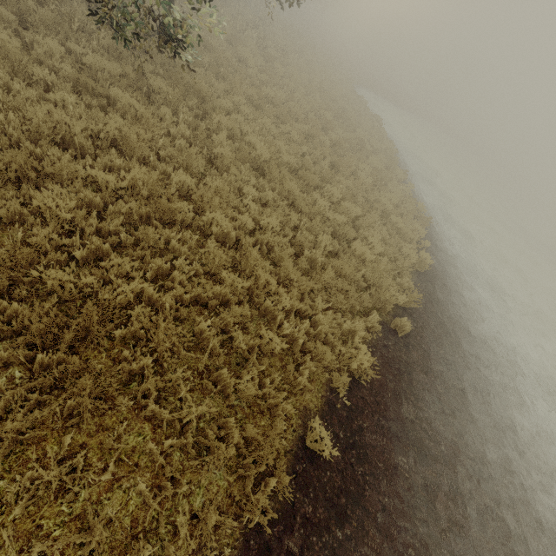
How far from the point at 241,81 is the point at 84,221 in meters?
10.4

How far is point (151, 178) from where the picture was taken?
5.02 m

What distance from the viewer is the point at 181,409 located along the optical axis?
372cm

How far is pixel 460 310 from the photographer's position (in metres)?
10.1

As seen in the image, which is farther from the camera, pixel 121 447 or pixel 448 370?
pixel 448 370

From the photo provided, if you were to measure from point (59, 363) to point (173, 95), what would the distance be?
7295 mm

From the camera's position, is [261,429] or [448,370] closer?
[261,429]

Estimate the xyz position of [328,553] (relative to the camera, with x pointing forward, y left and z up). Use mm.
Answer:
(3629, -663, -3601)

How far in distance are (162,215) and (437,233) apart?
540 inches

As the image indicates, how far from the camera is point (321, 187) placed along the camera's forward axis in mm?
9867

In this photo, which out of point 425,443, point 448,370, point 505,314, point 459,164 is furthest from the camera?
point 459,164

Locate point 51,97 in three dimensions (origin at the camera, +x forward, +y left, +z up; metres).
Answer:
(5.38, 4.38, 3.49)

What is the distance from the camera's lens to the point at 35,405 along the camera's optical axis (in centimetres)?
302

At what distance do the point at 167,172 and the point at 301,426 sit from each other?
565 centimetres

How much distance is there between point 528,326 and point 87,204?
58.0ft

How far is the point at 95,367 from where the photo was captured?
3.52 m

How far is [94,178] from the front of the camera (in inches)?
203

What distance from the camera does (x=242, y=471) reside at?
3.39m

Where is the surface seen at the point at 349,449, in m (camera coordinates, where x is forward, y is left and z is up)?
(4.64, -1.20, -2.86)

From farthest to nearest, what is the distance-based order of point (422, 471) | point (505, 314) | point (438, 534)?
point (505, 314), point (422, 471), point (438, 534)

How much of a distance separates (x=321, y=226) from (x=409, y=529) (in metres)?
6.41

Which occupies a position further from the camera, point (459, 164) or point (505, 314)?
point (459, 164)
